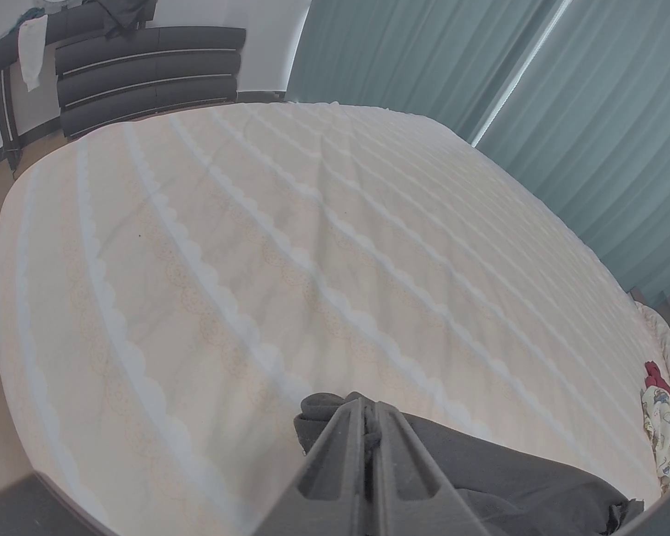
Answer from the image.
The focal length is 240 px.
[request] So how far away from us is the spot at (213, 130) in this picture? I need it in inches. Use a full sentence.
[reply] The estimated depth of the spot at (213, 130) from the camera is 13.4in.
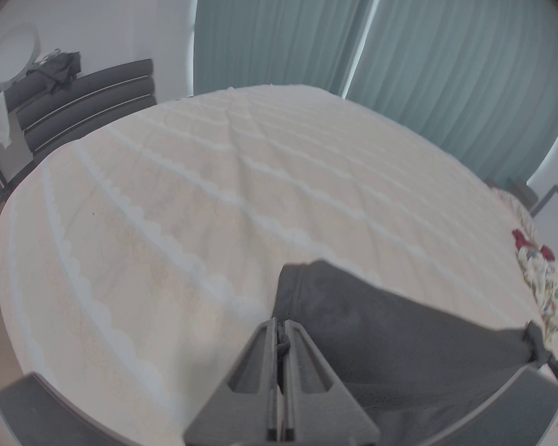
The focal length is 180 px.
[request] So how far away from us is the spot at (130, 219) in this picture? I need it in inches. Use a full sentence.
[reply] The estimated depth of the spot at (130, 219) from the camera is 5.5in.
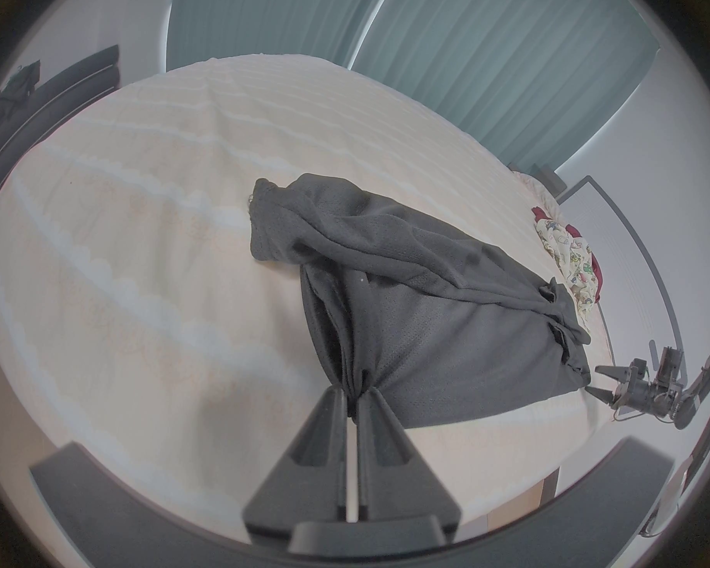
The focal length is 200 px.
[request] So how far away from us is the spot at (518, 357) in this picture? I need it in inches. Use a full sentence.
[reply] The estimated depth of the spot at (518, 357) from the camera is 6.8in.
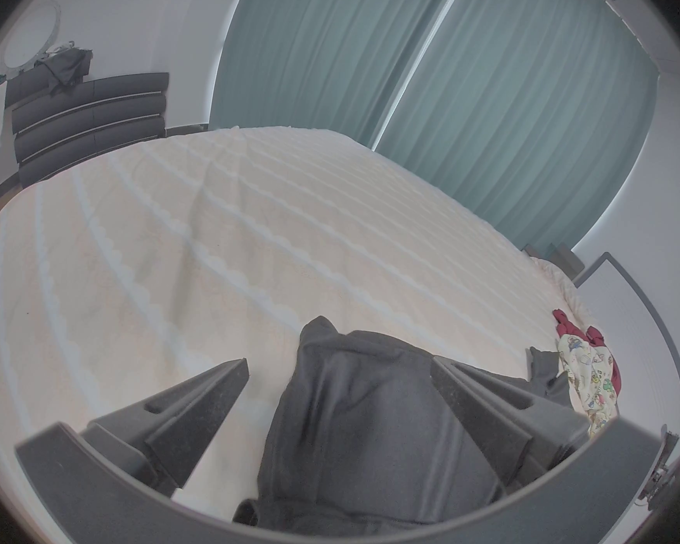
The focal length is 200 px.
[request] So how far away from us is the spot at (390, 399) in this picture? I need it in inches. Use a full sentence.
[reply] The estimated depth of the spot at (390, 399) from the camera is 6.1in.
